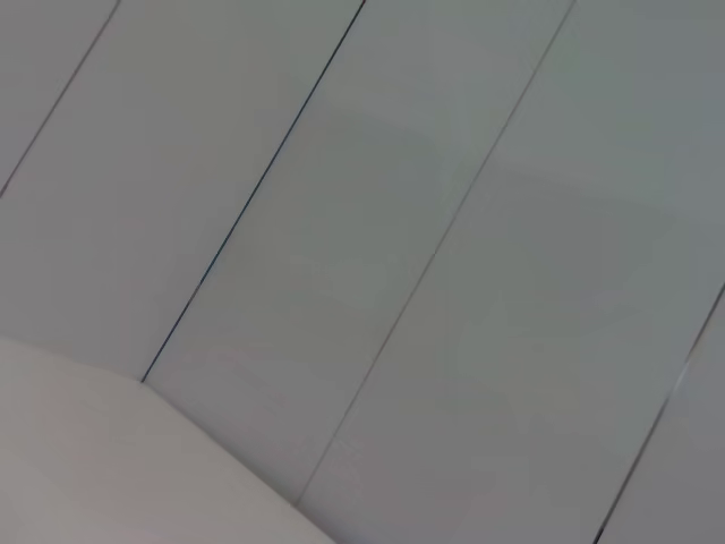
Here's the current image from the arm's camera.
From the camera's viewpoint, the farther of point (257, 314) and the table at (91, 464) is point (257, 314).
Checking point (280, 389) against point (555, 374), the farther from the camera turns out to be point (280, 389).
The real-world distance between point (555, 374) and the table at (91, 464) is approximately 59.9 centimeters.
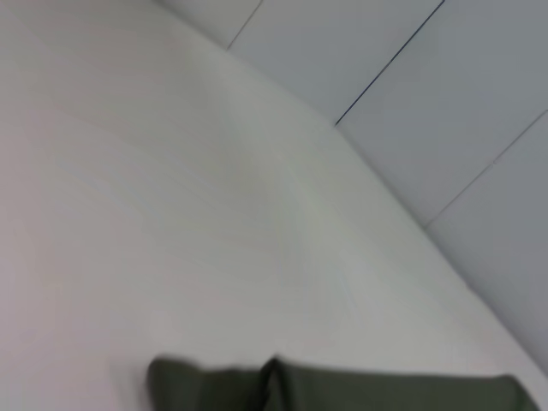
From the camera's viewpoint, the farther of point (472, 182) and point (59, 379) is point (472, 182).
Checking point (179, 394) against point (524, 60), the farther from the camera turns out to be point (524, 60).
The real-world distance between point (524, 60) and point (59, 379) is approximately 116.5 centimeters.
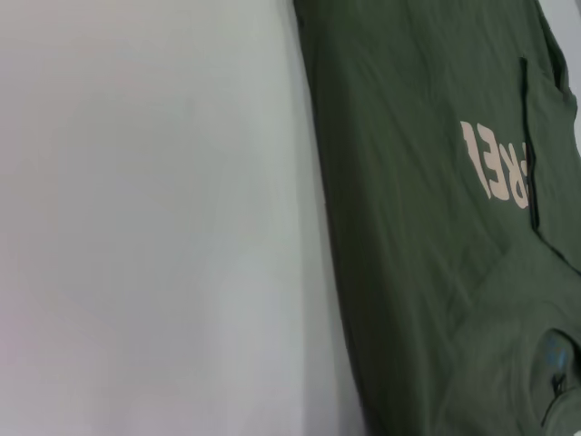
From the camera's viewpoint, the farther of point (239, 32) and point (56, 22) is point (239, 32).
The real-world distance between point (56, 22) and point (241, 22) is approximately 8.0 centimeters.
